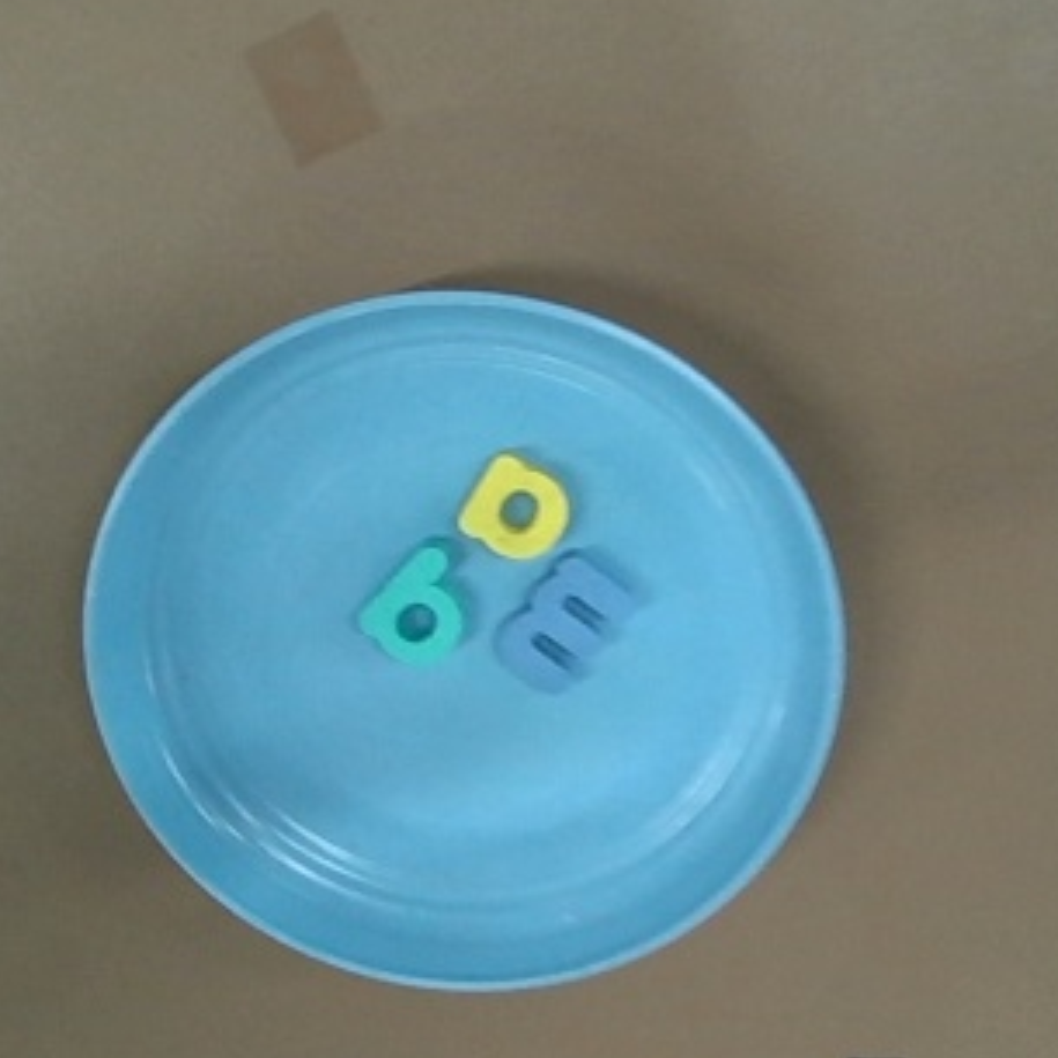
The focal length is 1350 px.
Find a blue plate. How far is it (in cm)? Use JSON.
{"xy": [494, 775], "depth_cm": 38.5}
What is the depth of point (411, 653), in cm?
36.5
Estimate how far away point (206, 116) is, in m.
0.328
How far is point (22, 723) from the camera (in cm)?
38.5
